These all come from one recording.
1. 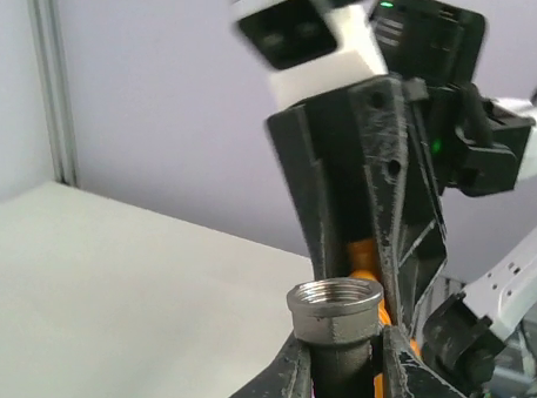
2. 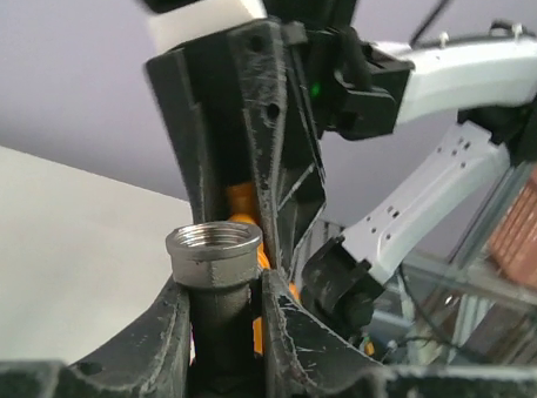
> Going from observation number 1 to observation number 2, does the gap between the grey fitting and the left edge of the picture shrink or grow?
shrink
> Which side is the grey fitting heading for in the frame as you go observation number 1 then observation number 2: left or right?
left
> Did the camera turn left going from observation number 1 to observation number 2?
no
